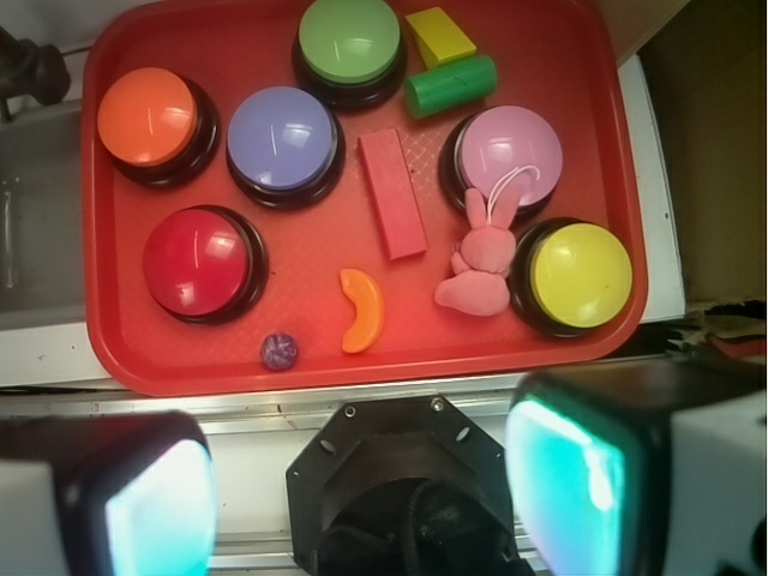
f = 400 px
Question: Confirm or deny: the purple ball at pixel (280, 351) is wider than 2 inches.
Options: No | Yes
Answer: No

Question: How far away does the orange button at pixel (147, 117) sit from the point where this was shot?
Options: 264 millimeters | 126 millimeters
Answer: 264 millimeters

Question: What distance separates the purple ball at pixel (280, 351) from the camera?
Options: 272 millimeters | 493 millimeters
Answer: 272 millimeters

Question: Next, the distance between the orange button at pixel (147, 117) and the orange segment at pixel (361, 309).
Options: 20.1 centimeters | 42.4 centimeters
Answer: 20.1 centimeters

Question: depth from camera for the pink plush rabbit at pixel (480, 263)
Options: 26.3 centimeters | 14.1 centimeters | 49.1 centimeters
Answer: 26.3 centimeters

